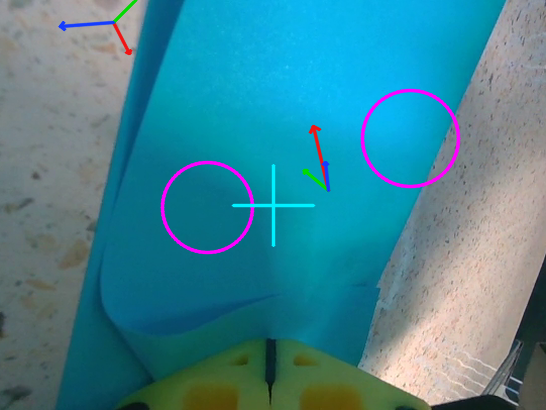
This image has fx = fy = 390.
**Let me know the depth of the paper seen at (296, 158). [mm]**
about 80 millimetres

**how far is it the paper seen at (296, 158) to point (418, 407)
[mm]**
about 49 millimetres

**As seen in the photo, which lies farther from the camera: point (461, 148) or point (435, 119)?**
point (461, 148)

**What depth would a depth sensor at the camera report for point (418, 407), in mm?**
about 62 millimetres

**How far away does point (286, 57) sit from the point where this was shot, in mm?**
about 70 millimetres

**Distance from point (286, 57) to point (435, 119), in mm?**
about 71 millimetres

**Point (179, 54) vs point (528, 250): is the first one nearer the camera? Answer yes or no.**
yes

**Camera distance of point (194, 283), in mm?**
about 71 millimetres

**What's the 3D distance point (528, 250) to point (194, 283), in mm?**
about 388 millimetres

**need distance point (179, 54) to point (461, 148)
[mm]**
about 131 millimetres

